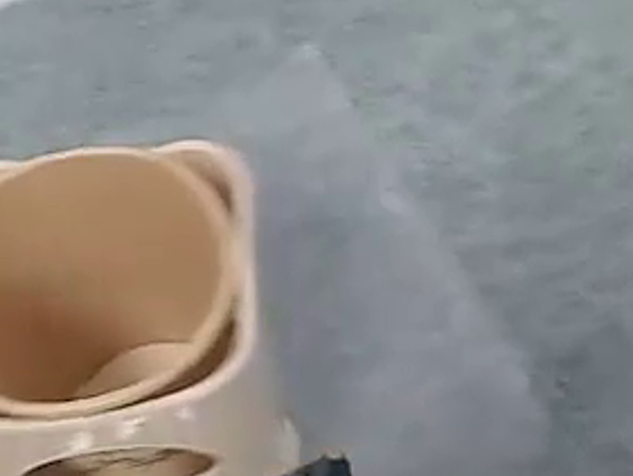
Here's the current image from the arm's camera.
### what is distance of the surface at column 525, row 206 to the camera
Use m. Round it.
0.44 meters

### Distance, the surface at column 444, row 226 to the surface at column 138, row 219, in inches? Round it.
7 inches

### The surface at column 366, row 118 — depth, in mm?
476 millimeters

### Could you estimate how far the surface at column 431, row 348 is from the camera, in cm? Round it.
40 centimeters

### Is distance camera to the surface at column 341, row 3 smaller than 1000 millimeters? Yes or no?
Yes

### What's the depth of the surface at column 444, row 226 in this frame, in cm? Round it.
44 centimeters

